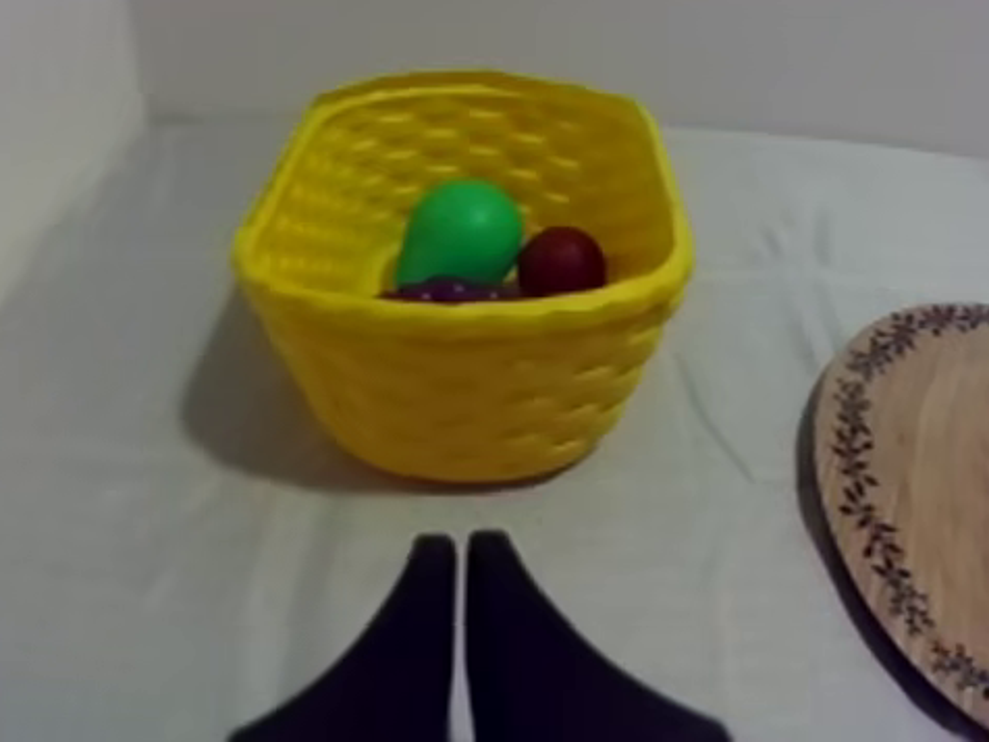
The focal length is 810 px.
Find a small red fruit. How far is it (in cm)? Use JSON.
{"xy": [562, 262], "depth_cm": 39.9}
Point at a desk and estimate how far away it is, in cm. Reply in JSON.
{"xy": [55, 566], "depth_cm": 31.7}
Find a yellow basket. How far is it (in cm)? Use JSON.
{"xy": [464, 387], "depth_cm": 29.6}
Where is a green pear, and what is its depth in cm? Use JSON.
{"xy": [464, 231], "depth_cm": 41.9}
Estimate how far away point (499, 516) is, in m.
0.337
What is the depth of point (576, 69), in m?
0.625
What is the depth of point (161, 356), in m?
0.425
